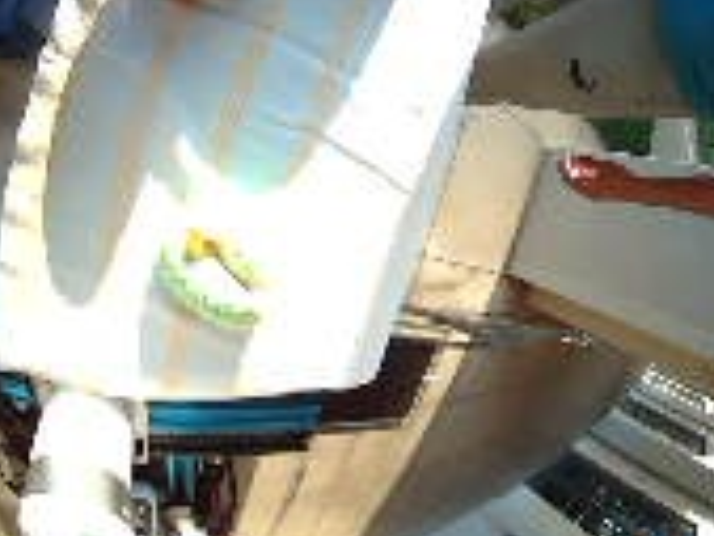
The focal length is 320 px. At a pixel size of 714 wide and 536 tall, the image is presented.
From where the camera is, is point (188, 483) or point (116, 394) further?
point (188, 483)

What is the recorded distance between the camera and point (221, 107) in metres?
0.204

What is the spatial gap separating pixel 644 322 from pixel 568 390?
2491 mm

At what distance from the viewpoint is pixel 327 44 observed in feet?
0.721

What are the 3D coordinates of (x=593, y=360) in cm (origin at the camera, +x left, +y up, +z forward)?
(-273.5, -119.2, 312.2)

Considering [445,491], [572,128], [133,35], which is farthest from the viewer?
[445,491]

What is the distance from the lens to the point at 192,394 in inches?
10.59

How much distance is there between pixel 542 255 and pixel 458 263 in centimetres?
49.6

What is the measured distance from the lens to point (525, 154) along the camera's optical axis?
1444 mm

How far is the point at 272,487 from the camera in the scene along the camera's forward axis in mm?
1385

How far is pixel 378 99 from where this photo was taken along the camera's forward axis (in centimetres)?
25.7

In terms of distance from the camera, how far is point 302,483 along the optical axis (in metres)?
1.465

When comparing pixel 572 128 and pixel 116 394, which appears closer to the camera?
pixel 116 394

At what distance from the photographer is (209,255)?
196 millimetres

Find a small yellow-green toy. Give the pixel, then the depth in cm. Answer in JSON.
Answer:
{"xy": [213, 280], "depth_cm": 19.2}

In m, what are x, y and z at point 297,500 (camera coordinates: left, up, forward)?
(0.329, -1.247, 1.501)

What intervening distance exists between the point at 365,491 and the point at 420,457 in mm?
405

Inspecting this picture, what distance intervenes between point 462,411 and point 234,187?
2113 mm
